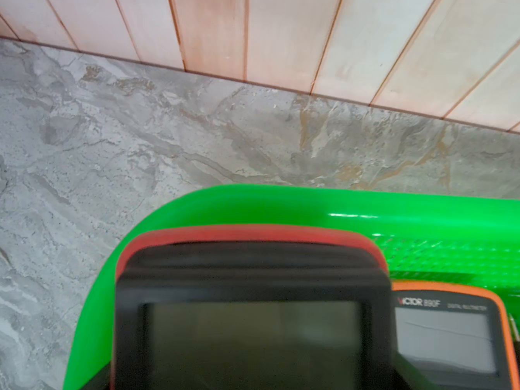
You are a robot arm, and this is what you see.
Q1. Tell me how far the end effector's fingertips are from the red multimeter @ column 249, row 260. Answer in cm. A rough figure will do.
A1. The distance from the fingertips to the red multimeter @ column 249, row 260 is 5 cm.

